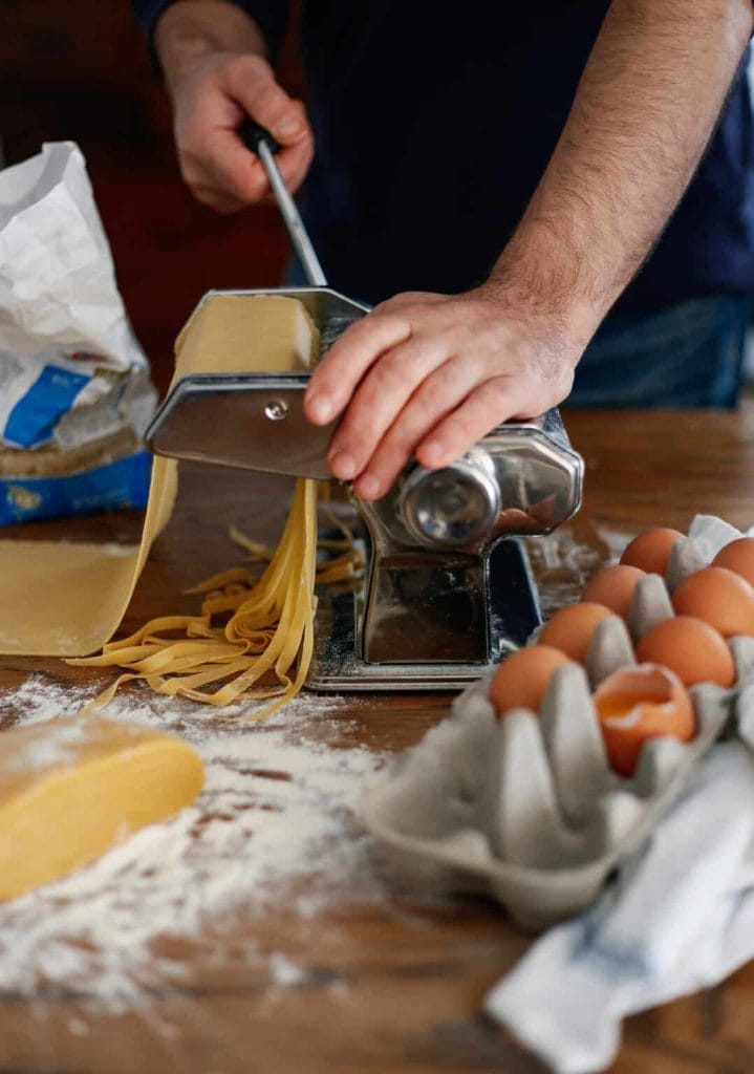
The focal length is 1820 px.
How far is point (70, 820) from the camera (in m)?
0.685
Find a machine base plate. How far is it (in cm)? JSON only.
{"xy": [423, 675], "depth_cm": 82.0}
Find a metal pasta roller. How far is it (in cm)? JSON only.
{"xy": [408, 533], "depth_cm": 80.7}
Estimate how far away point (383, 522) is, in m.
0.810
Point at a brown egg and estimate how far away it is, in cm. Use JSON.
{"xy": [641, 712], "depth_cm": 68.5}
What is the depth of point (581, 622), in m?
0.743
